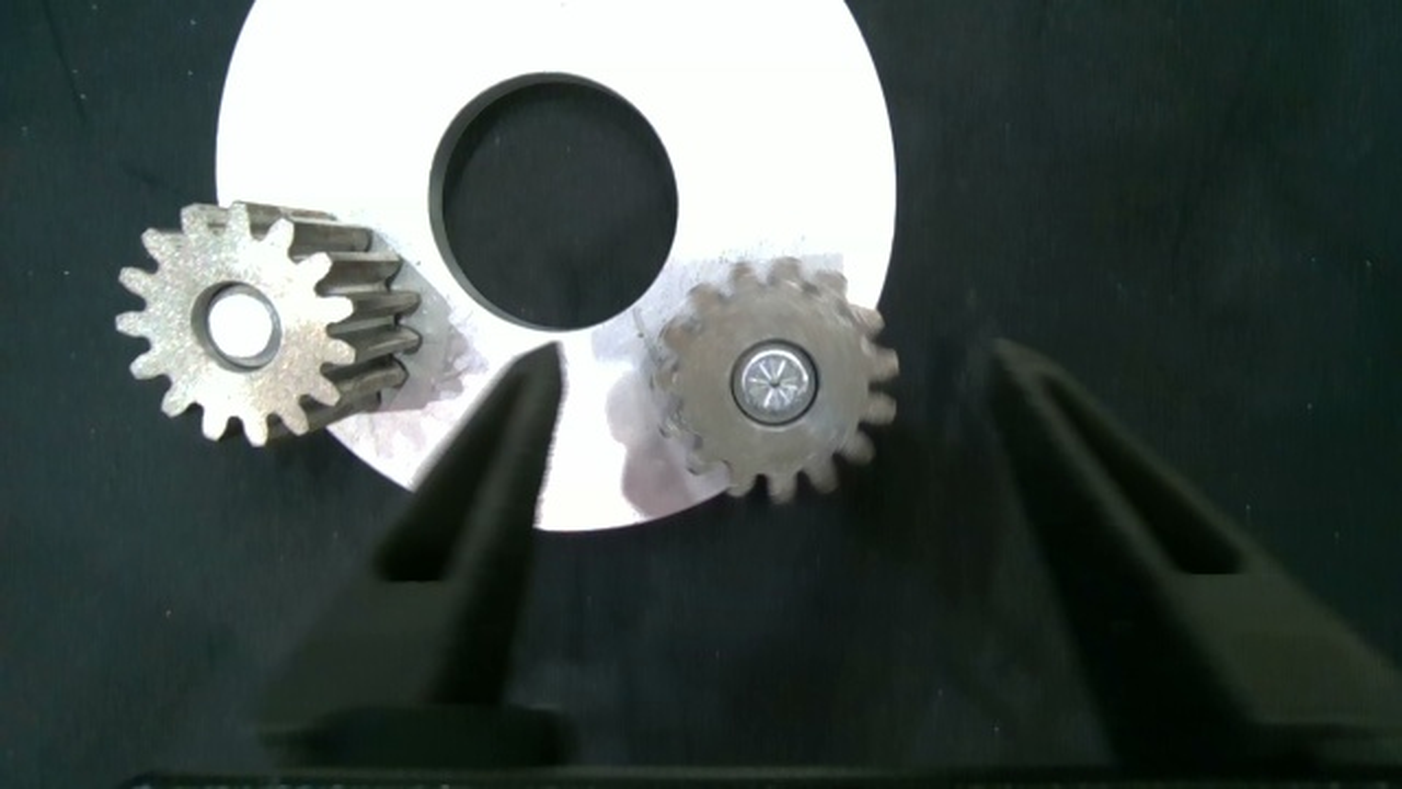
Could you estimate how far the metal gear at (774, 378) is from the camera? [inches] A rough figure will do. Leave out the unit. 5
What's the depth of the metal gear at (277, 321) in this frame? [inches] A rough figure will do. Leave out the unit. 5
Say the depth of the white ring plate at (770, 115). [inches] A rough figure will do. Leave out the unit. 5
